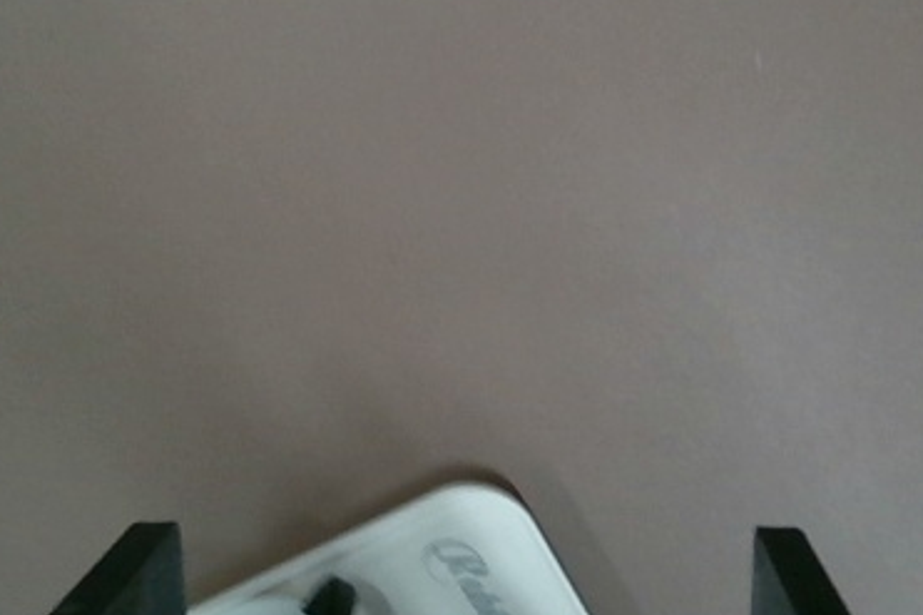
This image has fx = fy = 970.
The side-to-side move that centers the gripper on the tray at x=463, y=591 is 0.023 m left.
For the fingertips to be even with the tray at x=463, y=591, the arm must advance 0.314 m.
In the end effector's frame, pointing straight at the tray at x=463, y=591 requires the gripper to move down.
